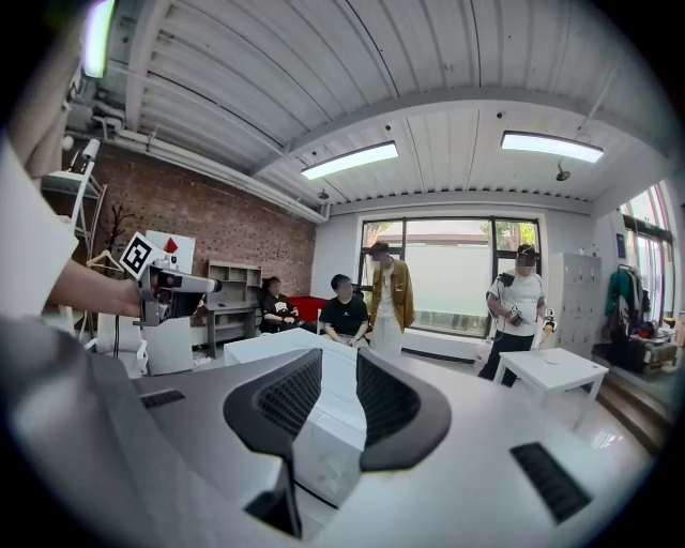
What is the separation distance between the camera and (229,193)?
2136mm

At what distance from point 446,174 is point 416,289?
2.10 m

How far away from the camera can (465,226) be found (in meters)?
2.62

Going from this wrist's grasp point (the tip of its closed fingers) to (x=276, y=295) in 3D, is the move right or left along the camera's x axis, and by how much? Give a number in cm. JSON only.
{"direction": "left", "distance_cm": 101.1}

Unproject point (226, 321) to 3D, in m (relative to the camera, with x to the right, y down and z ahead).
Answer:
(-1.900, 0.816, 2.232)

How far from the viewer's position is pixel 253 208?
8.346 ft

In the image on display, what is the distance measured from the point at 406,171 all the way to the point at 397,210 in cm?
95.7

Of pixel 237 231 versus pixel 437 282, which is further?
pixel 437 282

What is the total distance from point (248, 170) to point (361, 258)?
9.196 ft

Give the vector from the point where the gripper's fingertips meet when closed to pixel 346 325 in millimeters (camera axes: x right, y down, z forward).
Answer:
(40, 574, 1698)

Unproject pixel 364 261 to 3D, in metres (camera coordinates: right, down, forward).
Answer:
(0.472, -0.220, 3.594)

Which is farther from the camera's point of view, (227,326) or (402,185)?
(402,185)

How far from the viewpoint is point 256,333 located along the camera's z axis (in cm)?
236.5

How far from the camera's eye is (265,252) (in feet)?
9.42

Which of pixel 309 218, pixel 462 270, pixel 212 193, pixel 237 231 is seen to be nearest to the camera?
pixel 212 193

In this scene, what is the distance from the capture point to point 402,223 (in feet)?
10.47

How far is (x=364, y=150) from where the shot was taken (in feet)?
4.66

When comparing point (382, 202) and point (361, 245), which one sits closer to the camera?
point (382, 202)

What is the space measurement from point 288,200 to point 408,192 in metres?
2.23

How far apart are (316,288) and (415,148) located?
3.38 m

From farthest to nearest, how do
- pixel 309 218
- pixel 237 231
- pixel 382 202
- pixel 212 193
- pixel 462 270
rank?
pixel 309 218, pixel 382 202, pixel 462 270, pixel 237 231, pixel 212 193

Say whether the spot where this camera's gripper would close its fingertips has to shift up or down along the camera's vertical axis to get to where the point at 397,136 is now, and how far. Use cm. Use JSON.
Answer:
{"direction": "up", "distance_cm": 162.5}

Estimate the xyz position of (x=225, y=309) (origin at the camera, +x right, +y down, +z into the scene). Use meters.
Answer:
(-1.604, 0.522, 1.884)

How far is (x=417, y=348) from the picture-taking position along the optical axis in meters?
2.67

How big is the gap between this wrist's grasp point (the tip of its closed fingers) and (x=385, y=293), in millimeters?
1701

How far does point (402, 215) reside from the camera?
3137mm

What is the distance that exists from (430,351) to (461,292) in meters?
1.23
